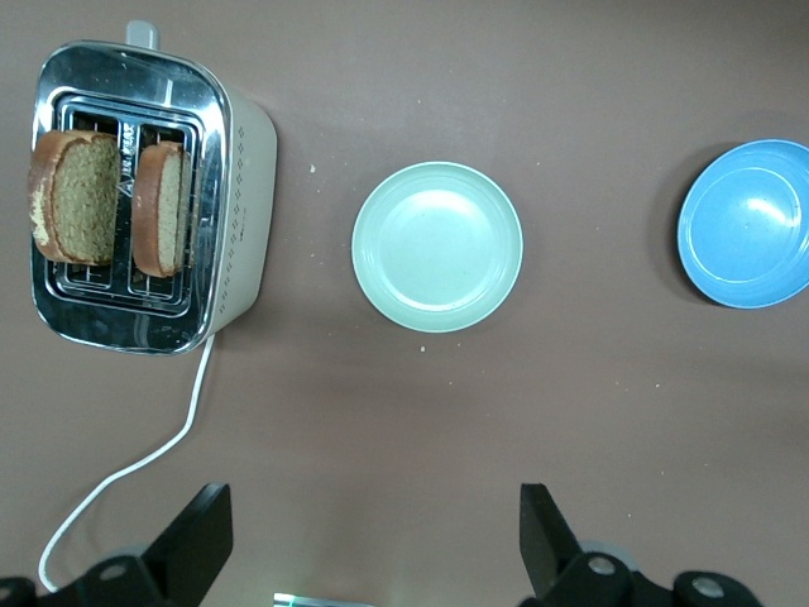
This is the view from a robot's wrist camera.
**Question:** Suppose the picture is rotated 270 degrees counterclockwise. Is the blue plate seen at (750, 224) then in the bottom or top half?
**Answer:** Bottom

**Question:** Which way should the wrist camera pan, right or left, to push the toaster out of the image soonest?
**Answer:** Right

